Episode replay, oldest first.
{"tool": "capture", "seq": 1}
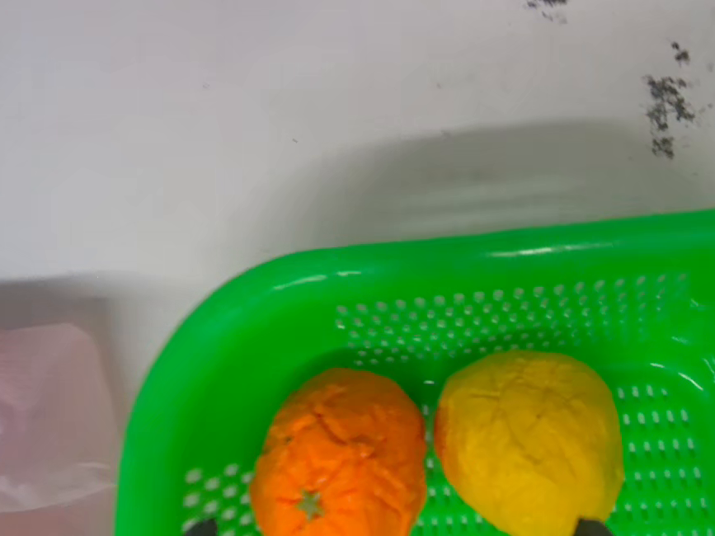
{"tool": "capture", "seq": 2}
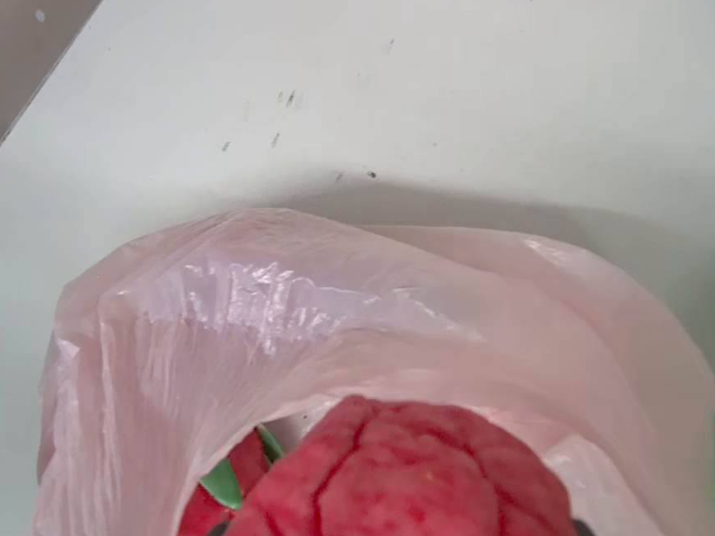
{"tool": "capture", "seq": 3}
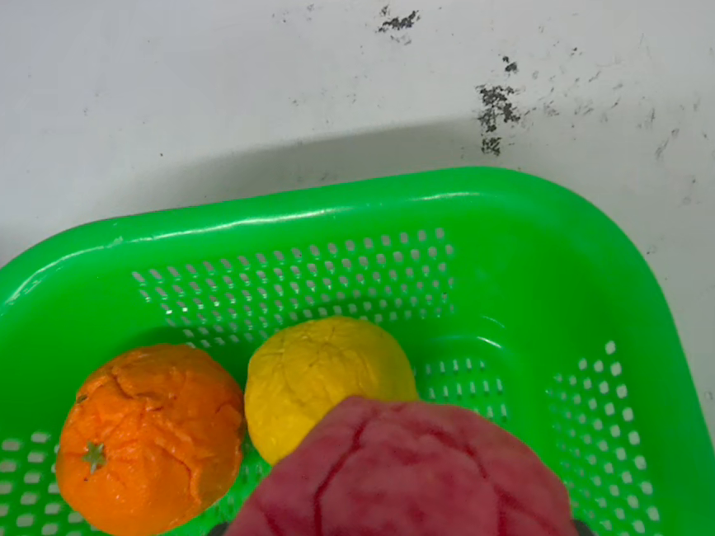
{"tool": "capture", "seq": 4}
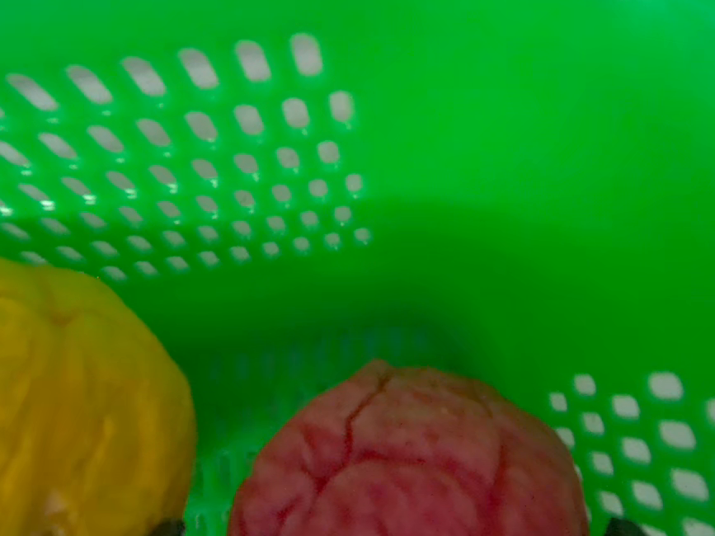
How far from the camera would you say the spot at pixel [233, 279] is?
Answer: Its depth is about 141 mm.
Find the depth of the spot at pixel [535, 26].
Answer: It's about 64 mm away.
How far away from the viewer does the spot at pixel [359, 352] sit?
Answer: 151 mm, roughly.
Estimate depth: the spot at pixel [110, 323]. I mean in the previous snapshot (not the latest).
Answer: Roughly 249 mm.
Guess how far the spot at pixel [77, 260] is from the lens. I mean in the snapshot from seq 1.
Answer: It's roughly 325 mm from the lens.
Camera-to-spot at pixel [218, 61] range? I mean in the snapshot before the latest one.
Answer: The camera is 374 mm from the spot at pixel [218, 61].
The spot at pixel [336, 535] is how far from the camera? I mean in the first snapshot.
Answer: Its depth is about 199 mm.
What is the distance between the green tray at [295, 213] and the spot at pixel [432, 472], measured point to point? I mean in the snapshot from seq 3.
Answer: My estimate is 149 mm.
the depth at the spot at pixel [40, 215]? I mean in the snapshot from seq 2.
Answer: Roughly 455 mm from the viewpoint.
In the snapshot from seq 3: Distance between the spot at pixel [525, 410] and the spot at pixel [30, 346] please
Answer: Roughly 214 mm in a straight line.
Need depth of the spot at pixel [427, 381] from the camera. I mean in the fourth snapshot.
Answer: Around 98 mm.
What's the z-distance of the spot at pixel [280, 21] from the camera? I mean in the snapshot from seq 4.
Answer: The depth is 69 mm.
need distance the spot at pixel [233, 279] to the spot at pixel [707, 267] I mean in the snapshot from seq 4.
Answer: Estimated: 104 mm.
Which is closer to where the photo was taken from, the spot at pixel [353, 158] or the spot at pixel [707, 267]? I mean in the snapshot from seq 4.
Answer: The spot at pixel [707, 267] sits closer.
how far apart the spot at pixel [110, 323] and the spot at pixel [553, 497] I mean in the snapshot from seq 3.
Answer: That's roughly 215 mm.
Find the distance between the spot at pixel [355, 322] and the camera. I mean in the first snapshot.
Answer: Estimated at 218 mm.
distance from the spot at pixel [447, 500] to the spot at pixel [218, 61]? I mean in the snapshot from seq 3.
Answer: Close to 355 mm.
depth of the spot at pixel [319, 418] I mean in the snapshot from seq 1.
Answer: Depth: 210 mm.
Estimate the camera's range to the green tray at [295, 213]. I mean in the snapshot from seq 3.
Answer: Depth: 215 mm.
